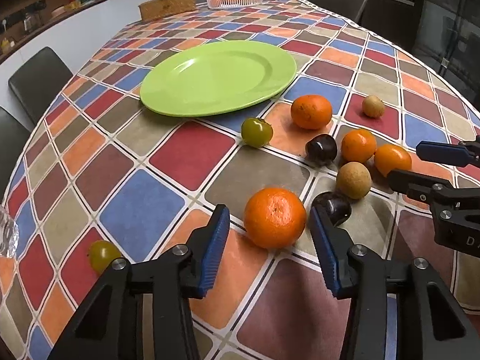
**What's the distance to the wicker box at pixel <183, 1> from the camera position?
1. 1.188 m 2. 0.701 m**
2.

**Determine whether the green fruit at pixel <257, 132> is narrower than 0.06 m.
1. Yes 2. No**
1.

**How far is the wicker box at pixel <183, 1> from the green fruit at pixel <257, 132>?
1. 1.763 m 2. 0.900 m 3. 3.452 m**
2.

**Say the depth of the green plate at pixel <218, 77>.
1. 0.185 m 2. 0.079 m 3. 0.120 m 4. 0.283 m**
4.

